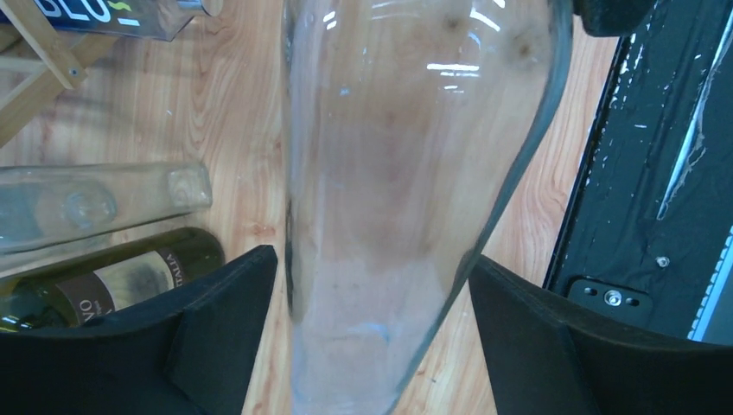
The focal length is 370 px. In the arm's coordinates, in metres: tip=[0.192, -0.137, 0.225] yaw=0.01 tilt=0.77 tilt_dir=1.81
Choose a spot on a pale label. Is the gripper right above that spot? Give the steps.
Pale label: at (112, 285)
Spot straight below the gripper: (423, 204)
Offset right in the image: about -0.211 m
Offset up in the image: about -0.054 m
Image right, in the arm's axes = (cos(yaw), sin(yaw)) = (cos(0.01), sin(0.01)) = (1.000, 0.010)
Image up, in the arm's axes = (-sin(yaw), cos(yaw)) = (-0.010, 1.000)
Move = offset right * image right + offset up * image up = -0.211 * (1.000, 0.010) + (-0.054) * (-0.010, 1.000) = (-0.210, -0.056) m
New position = tip + move = (0.192, -0.137) + (-0.210, -0.056) = (-0.018, -0.193) m
Length of the move = sqrt((-0.210)^2 + (-0.056)^2) = 0.217 m
Lined up (within 0.02 m)? 0.217 >= 0.02, so no
